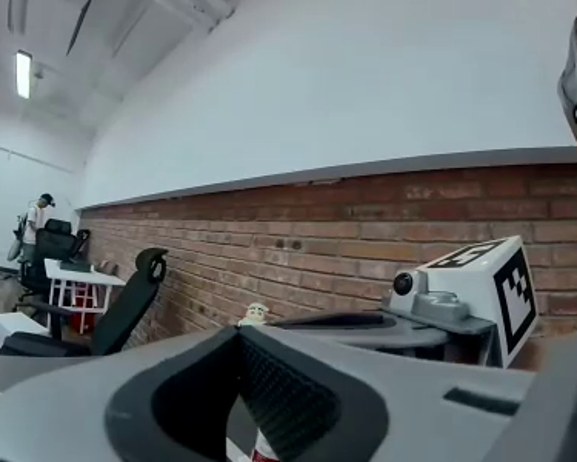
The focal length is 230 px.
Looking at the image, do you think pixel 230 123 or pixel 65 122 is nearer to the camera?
pixel 230 123

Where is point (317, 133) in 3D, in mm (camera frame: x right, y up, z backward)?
(105, 319, -742)

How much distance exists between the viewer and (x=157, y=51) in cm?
184.2

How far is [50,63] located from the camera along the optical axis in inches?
62.87

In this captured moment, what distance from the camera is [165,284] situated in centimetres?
126.2

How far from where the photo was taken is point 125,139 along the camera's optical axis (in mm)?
1938

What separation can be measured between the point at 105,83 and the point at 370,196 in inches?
143.48

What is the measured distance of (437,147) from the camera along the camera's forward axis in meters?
0.547

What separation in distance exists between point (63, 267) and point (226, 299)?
152.9 cm

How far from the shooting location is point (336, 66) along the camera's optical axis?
744 millimetres

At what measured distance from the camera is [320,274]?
0.802 m

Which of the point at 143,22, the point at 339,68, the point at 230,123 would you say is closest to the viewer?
the point at 339,68

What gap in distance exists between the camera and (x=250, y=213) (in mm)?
1013

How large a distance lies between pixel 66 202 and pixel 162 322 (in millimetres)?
3943

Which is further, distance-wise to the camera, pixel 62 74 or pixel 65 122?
pixel 65 122

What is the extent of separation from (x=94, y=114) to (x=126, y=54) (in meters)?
1.872

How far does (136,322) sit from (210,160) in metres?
0.809

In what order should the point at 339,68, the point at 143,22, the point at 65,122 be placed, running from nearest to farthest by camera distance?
1. the point at 339,68
2. the point at 143,22
3. the point at 65,122

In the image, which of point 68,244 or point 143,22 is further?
point 68,244

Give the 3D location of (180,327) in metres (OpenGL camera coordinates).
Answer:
(-0.553, -0.530, -1.113)

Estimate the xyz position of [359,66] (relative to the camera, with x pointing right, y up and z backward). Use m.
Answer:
(0.264, 0.543, -0.694)

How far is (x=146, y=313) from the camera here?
1.316 metres

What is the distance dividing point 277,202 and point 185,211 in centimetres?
65.6
